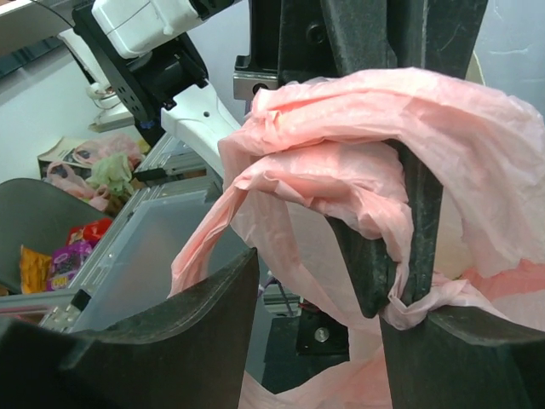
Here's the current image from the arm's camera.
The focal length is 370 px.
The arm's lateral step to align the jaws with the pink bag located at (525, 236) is 5.1 centimeters to the right.
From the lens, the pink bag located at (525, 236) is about 8.9 centimeters away.
